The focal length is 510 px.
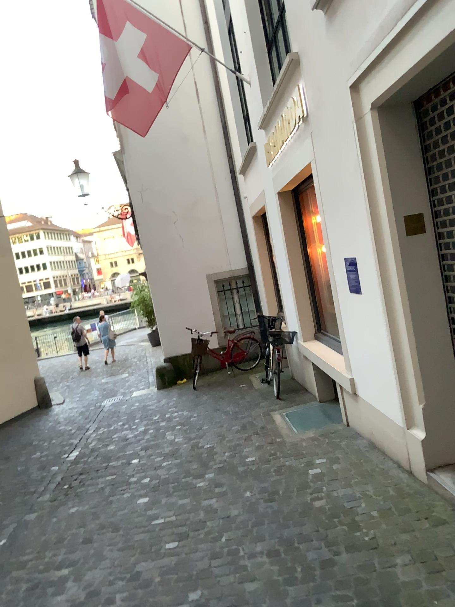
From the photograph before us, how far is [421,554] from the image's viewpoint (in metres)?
2.47

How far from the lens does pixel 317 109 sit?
12.8ft

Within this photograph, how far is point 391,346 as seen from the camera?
3336 millimetres

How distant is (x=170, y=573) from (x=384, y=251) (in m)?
2.31

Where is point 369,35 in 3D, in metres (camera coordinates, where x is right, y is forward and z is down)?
(0.75, 2.67, -1.37)

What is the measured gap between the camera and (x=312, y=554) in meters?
2.69

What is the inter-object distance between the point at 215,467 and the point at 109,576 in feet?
5.43

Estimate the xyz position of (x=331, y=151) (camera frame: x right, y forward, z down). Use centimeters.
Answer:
(78, 373, -107)

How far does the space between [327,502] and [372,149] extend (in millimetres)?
2252

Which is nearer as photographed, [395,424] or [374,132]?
[374,132]

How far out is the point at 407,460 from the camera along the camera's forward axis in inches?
133

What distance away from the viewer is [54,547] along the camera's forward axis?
3.60m

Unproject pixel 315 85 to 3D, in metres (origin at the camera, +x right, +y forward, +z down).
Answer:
(0.68, 3.89, -1.62)

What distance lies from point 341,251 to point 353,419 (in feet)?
5.23

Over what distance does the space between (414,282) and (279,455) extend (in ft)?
6.96

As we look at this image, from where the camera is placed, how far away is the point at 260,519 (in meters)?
3.26

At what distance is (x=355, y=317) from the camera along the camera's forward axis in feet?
13.3

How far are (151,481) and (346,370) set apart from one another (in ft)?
6.61

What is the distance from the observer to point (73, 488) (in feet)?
15.8
